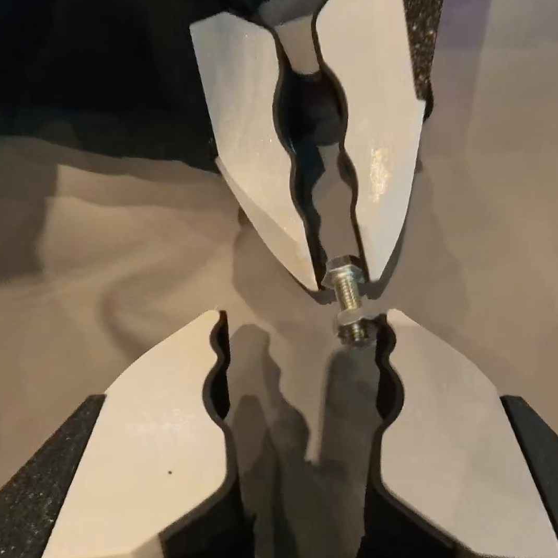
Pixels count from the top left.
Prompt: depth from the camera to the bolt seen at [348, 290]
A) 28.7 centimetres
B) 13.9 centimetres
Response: B

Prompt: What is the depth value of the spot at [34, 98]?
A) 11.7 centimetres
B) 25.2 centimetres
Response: B

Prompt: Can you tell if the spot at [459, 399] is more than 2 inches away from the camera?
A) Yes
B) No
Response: A

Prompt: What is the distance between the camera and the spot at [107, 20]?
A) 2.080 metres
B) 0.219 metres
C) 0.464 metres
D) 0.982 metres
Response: B

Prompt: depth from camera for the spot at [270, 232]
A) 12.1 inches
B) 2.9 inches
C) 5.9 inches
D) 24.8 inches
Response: C

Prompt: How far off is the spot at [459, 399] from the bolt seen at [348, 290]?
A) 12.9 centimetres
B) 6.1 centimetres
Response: B

